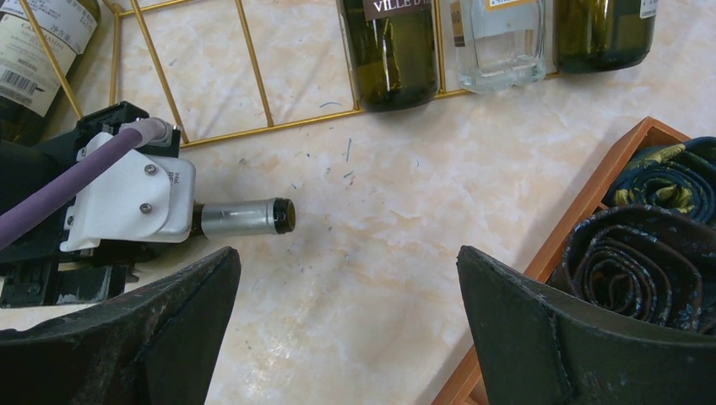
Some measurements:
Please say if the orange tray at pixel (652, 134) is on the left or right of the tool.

Right.

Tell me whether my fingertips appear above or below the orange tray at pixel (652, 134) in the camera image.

Below.

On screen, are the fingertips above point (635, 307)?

Yes.

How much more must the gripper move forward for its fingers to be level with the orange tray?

144mm.

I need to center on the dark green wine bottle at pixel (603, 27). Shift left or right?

Right.

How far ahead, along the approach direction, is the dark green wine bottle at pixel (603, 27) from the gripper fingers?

218mm.

